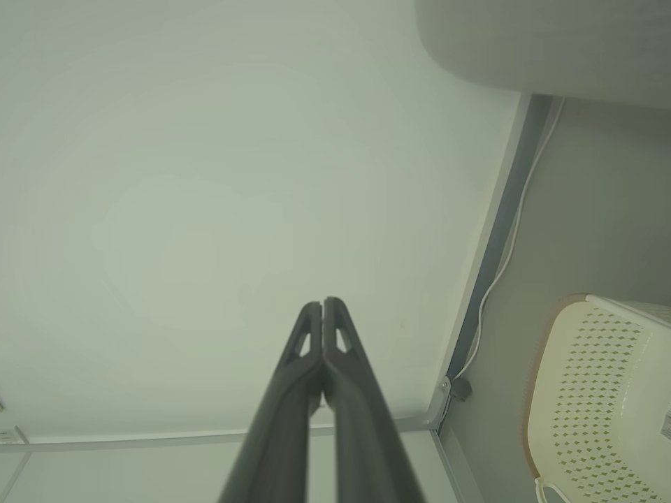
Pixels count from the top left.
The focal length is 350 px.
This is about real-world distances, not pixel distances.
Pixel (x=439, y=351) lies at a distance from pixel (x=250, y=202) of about 65.7 centimeters.
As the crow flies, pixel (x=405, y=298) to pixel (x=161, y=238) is 58.5 centimeters.
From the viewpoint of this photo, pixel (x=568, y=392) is 50.5 centimeters away.
